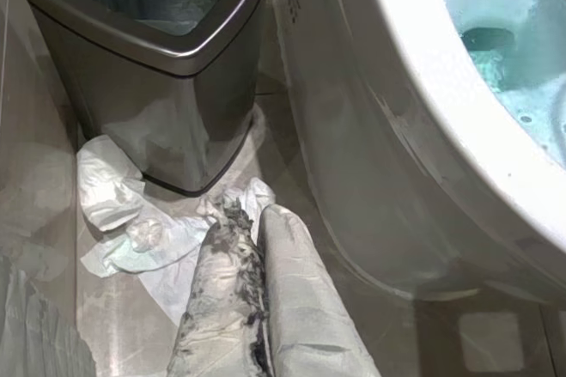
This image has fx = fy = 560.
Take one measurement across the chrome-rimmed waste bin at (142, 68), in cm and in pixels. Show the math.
True size ≈ 23.8 cm
Endpoints: (57, 68), (257, 68)
Apparent size = 257 − 57 = 200 px
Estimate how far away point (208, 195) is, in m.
0.81
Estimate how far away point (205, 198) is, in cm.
81.2
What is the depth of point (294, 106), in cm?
79.7
